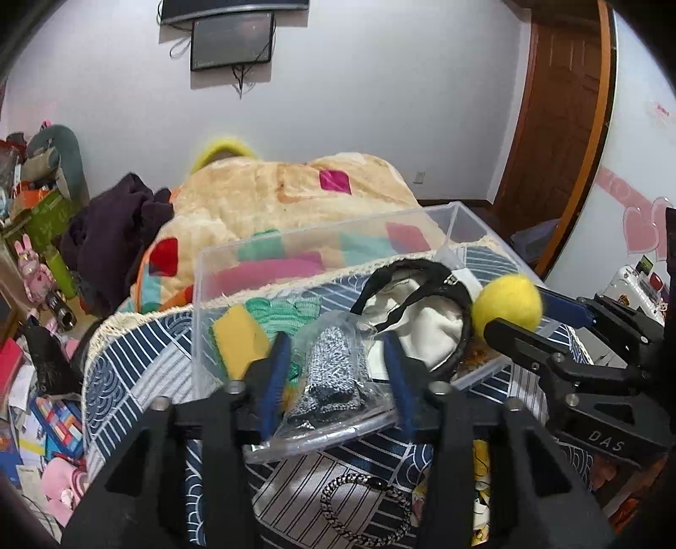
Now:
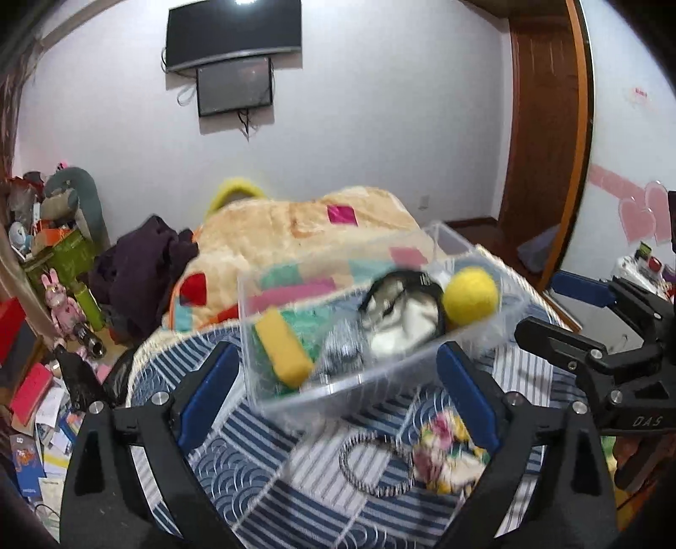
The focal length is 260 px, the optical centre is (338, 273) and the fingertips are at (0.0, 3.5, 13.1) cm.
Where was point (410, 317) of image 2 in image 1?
[424, 328]
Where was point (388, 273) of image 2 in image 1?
[394, 261]
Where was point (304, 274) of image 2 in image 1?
[287, 245]
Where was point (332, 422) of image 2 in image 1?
[314, 455]
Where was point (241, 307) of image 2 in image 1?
[197, 291]
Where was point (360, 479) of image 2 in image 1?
[345, 522]
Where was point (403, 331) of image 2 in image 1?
[412, 344]
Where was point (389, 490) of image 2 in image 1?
[381, 539]
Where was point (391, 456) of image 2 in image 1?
[384, 499]
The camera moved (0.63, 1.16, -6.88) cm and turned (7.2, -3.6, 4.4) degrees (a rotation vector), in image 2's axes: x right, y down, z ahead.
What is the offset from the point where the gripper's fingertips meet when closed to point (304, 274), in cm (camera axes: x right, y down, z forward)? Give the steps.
Same point in image 1: (287, 245)
Lens distortion: small
Without the rotation = (287, 245) rotated by (-7.2, 3.6, -4.4) degrees = (303, 281)
Shift in y = 281 - 274 = 7 px, too small to triangulate
Depth by eye ≈ 28.9 cm
Right of the camera = (x - centre x) · depth / focal length = (304 - 338) · 28.9 / 260 = -3.8 cm
Down from the camera = (y - centre y) · depth / focal length = (274 - 273) · 28.9 / 260 = 0.1 cm
From the fingertips = (right, down, depth) - fingertips = (-3.8, 0.1, 28.9) - (0.0, 3.5, 13.1) = (-3.8, -3.4, 15.8) cm
Would the fingertips close on that exact spot? no
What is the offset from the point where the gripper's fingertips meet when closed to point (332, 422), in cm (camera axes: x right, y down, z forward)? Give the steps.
Same point in image 1: (314, 455)
Lens distortion: too large to triangulate
Depth by eye ≈ 20.1 cm
Right of the camera ≈ -0.5 cm
Down from the camera ≈ 13.1 cm
From the fingertips = (right, down, depth) - fingertips = (-0.5, 13.1, 20.1) - (0.0, 3.5, 13.1) = (-0.5, 9.6, 7.0) cm
Would the fingertips close on that exact spot? no
